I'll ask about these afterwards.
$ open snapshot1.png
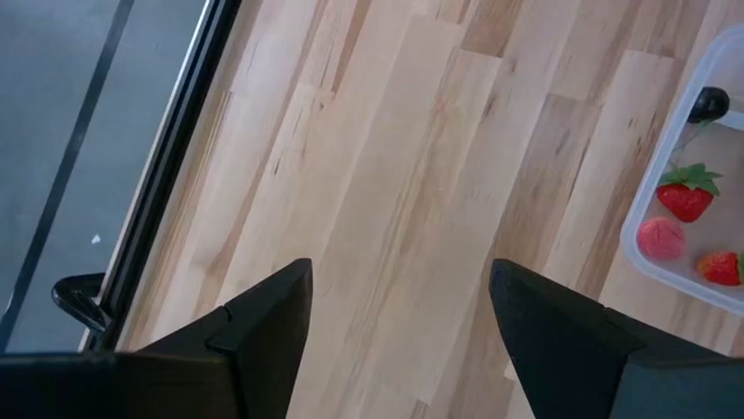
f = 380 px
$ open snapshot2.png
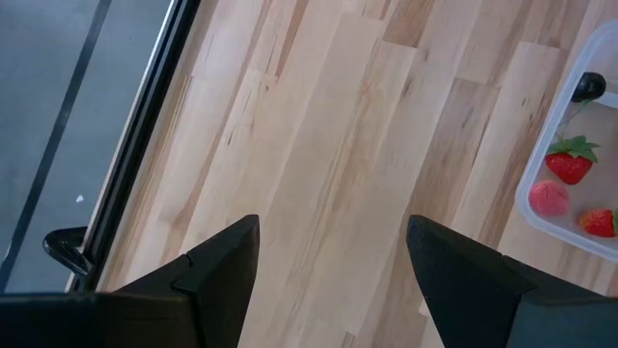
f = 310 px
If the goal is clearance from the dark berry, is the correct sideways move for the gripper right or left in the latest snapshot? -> Left
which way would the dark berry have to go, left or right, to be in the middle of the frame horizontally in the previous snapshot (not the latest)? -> Left
